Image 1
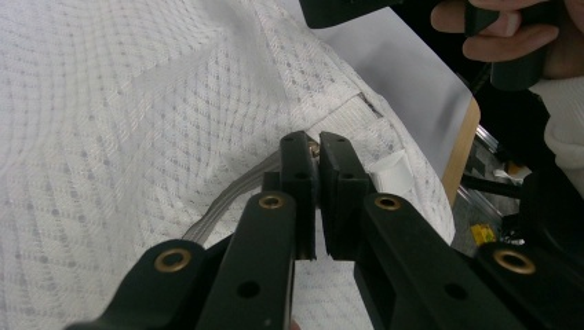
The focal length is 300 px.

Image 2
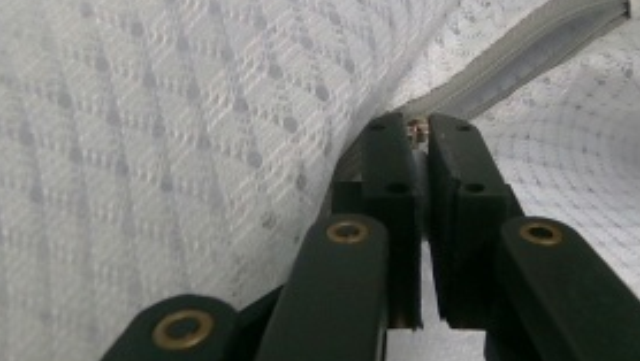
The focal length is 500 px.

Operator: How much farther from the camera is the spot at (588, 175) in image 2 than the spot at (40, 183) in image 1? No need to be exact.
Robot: 3 cm.
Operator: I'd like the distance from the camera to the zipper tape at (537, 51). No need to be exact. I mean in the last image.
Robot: 14 cm.
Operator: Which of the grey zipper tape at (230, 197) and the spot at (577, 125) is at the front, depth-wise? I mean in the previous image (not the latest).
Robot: The grey zipper tape at (230, 197).
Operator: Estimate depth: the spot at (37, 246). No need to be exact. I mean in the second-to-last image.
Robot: 12 cm.
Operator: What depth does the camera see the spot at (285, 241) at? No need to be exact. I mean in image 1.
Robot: 6 cm.
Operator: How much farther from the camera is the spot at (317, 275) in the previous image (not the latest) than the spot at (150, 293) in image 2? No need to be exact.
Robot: 5 cm.
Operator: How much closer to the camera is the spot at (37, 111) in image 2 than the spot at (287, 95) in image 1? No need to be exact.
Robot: 6 cm.
